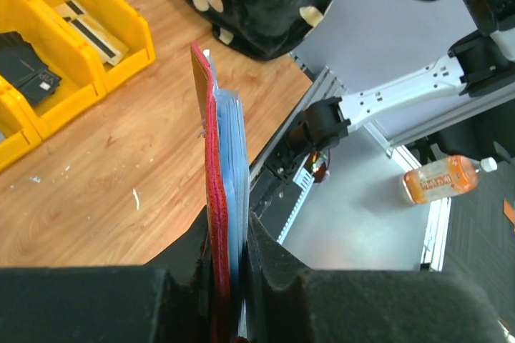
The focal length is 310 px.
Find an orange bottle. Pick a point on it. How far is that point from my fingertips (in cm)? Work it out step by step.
Where the fingertips would meet: at (232, 213), depth ≈ 14.9 cm
Orange bottle: at (444, 179), depth ≈ 76.2 cm
Ahead = object depth - fingertip depth = 76.2 - 14.9 = 61.3 cm
Right of the fingertips ≈ 52.4 cm
Down from the fingertips ≈ -0.8 cm
Distance = √(ahead² + right² + down²) = √(61.3² + 52.4² + (-0.8)²) = 80.6 cm
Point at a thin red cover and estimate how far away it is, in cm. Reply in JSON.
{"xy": [219, 237], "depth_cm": 9.6}
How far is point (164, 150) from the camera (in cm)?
52.7
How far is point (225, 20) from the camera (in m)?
0.644
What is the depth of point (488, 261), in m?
2.681
